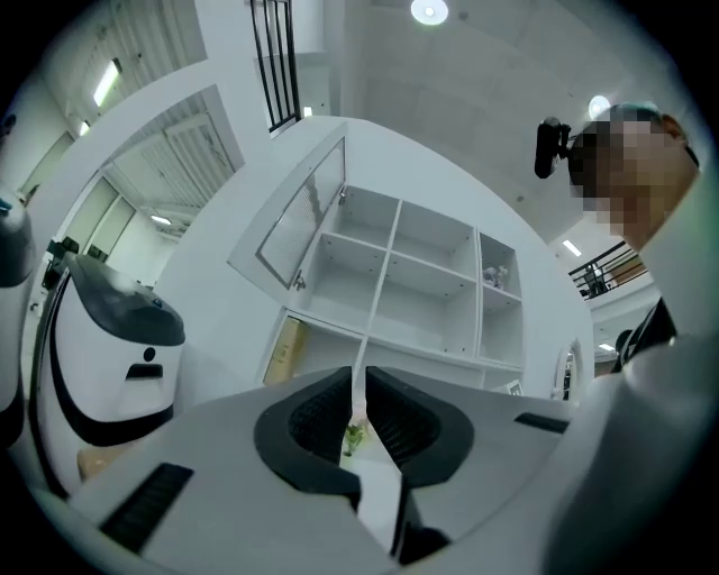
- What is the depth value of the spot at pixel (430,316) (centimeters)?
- 81.3cm
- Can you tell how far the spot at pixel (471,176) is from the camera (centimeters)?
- 137.8cm
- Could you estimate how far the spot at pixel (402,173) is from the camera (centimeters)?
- 124.7cm
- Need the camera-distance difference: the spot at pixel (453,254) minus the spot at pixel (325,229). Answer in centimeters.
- 24.1cm
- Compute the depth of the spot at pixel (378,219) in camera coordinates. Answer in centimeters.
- 90.7cm
